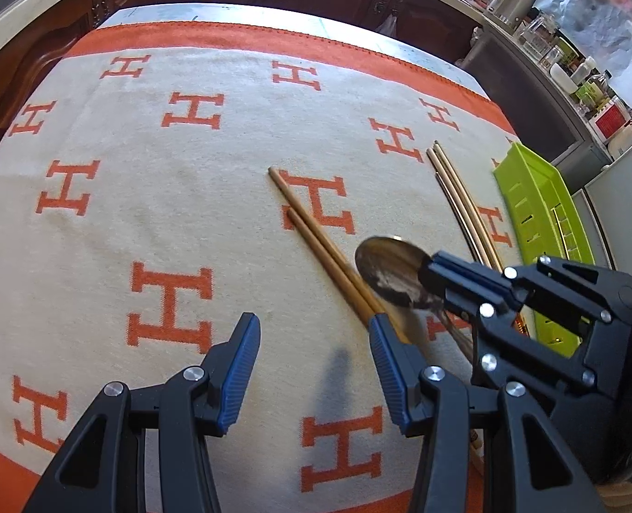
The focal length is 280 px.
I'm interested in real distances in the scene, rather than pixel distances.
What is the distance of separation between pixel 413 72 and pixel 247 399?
409mm

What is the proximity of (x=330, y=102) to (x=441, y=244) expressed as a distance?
6.14 inches

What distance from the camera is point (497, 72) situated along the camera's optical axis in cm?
65.2

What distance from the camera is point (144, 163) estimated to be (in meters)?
0.155

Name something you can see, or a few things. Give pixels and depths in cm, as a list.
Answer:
- green tray [536, 211]: 21.2 cm
- desk [230, 12]: 27.4 cm
- brown chopsticks [318, 247]: 16.6 cm
- orange-patterned cloth [193, 211]: 15.4 cm

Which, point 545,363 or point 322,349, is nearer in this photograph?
point 545,363

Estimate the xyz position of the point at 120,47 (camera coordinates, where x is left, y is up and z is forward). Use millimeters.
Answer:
(217, 227, 191)

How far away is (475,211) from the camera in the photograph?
8.74 inches

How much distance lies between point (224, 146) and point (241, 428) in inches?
6.78

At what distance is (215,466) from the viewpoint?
10.6 centimetres

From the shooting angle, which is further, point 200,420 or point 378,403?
point 378,403

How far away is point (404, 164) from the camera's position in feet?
0.730

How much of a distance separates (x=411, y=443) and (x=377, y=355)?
88 millimetres

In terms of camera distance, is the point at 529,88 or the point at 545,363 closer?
the point at 545,363

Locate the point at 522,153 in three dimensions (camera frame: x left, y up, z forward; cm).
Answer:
(-23.8, 11.4, 24.7)

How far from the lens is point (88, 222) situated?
13.0 centimetres

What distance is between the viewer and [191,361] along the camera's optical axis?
124 millimetres

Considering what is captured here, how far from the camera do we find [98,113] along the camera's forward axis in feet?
0.515
